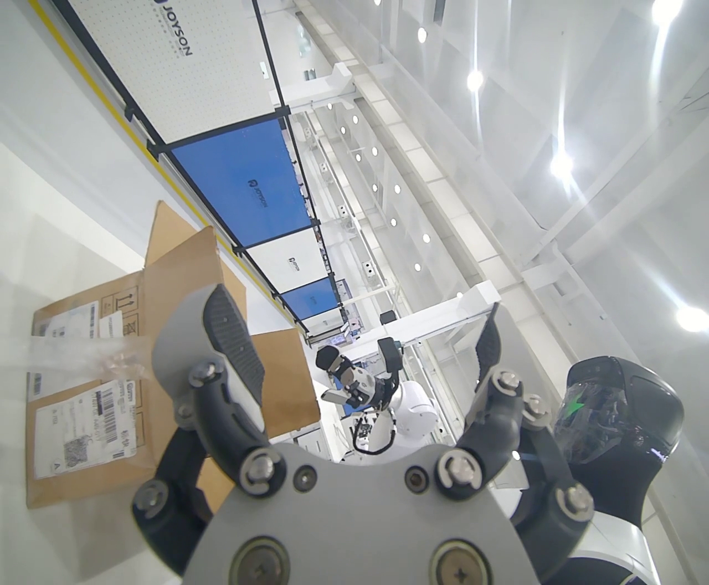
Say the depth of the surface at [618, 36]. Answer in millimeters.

2402 millimeters

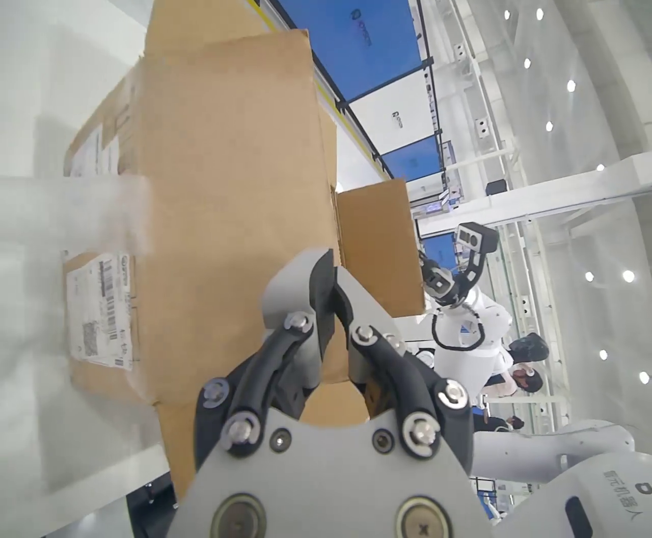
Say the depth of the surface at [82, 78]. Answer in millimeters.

244 millimeters

